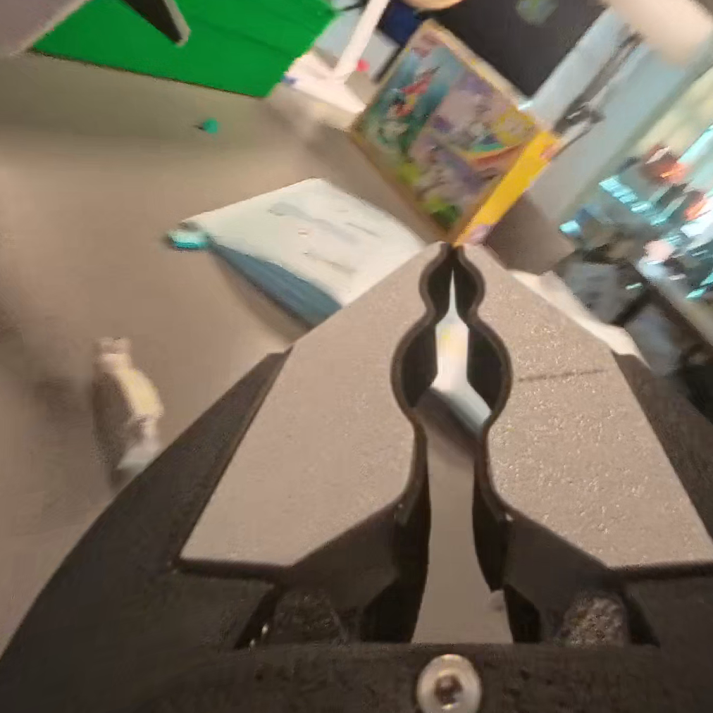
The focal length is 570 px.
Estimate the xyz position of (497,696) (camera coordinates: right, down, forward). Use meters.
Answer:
(0.013, 0.030, 0.052)

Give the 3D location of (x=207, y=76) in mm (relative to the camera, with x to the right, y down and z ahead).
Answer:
(-110, -218, 445)

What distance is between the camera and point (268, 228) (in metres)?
0.334

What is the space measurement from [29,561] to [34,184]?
16.8 cm

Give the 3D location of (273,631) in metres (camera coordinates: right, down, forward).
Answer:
(-0.008, 0.028, 0.065)

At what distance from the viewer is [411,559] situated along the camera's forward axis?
0.226m

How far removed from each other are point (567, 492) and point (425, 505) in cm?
15.7

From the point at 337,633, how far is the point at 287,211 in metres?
0.331

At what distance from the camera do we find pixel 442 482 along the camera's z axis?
0.275 meters

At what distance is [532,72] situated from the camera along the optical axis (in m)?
2.152

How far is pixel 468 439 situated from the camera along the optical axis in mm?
315

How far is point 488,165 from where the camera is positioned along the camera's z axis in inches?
19.53

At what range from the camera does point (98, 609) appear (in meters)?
0.069

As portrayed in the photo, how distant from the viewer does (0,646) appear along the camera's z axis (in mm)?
147

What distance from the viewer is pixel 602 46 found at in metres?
4.392
